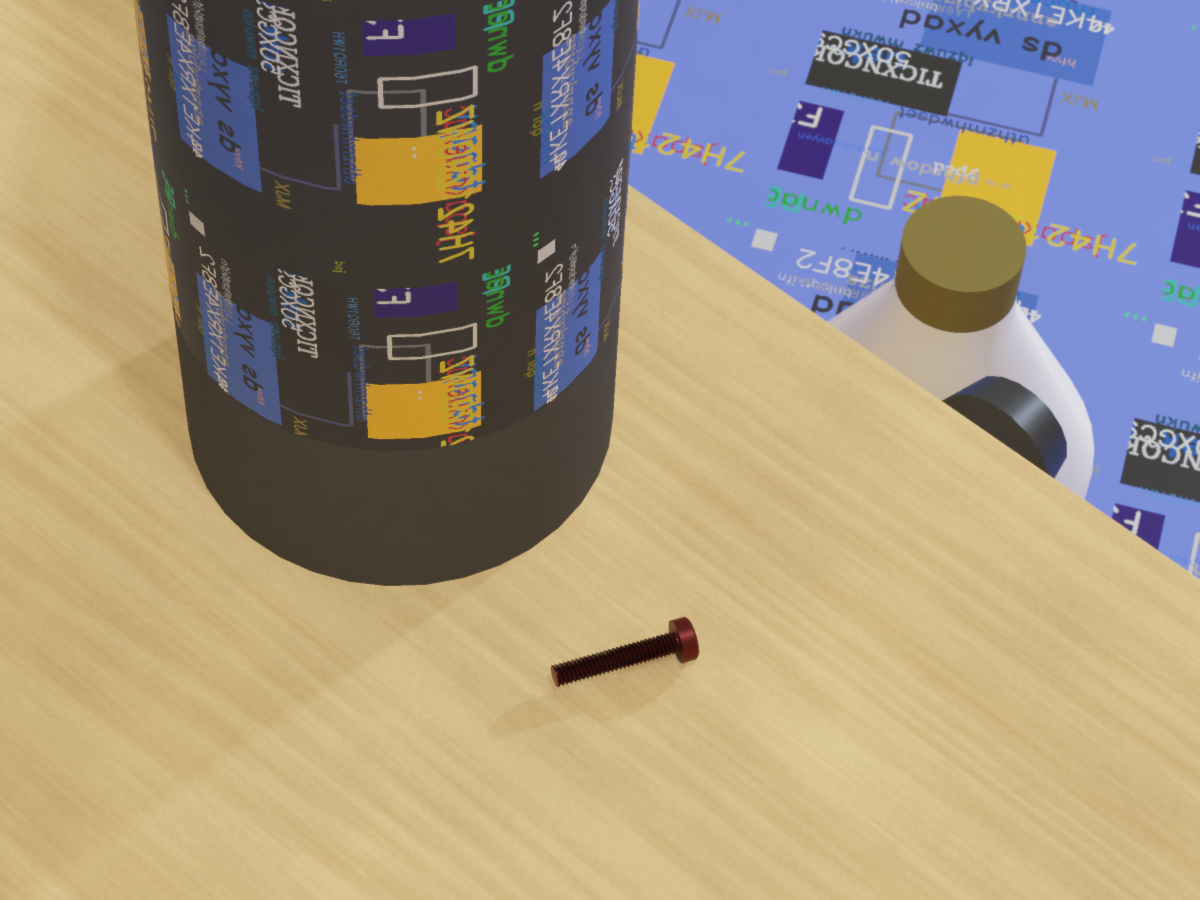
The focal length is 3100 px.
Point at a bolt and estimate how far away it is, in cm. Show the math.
Pixel: (632, 654)
Opposite edges: (552, 675), (696, 636)
Apparent span = √((696 - 552)² + (675 - 636)²) = 149 px
True span ≈ 2.5 cm
Distance = focal length · true span / apparent span = 3100 · 2.5 / 149 = 52.0 cm
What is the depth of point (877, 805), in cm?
51.1
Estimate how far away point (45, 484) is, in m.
0.543
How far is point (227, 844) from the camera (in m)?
0.503
